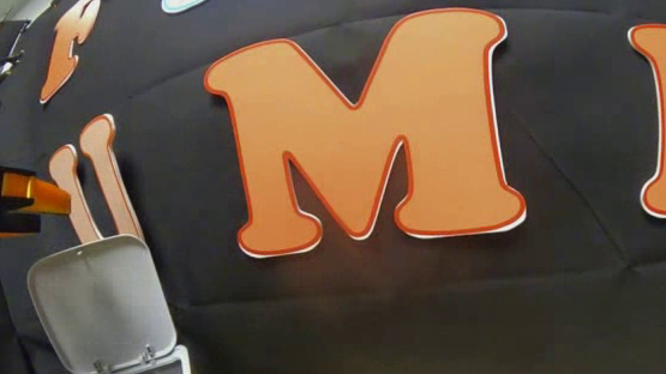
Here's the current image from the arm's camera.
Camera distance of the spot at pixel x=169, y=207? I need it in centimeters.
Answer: about 52.1 cm
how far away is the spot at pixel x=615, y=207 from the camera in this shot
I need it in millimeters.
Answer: about 367 mm
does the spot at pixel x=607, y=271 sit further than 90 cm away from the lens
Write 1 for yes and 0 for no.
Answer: 0
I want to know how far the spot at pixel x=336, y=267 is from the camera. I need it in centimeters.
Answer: about 46.7 cm
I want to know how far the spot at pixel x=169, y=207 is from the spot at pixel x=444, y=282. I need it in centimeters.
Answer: about 39.5 cm
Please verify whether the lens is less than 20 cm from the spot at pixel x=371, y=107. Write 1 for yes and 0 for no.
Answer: 0
